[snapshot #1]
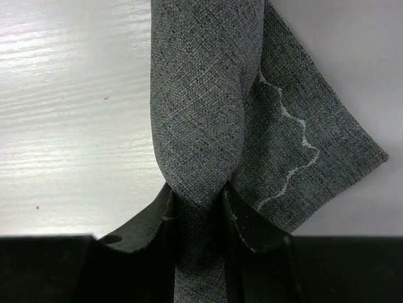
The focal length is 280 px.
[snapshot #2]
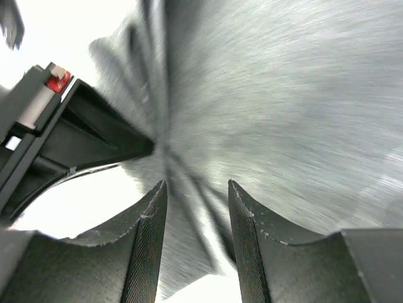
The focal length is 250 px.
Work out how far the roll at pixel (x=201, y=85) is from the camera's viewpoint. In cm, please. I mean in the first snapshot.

11.0 cm

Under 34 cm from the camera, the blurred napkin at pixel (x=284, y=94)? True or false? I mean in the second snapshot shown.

True

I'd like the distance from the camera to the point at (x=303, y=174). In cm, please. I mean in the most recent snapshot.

15.1 cm

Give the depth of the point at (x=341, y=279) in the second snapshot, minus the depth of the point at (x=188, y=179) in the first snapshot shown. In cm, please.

-8.0 cm

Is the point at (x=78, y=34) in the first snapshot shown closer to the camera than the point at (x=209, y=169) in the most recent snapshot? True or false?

True

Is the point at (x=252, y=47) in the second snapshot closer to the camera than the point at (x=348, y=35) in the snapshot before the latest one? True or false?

False

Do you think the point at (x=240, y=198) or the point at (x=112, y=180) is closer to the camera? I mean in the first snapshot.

The point at (x=240, y=198)

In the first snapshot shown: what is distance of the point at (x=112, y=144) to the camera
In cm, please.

16.8 cm

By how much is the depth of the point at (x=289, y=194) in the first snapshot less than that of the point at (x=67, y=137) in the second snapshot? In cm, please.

2.8 cm

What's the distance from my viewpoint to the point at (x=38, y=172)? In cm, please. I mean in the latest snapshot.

14.5 cm

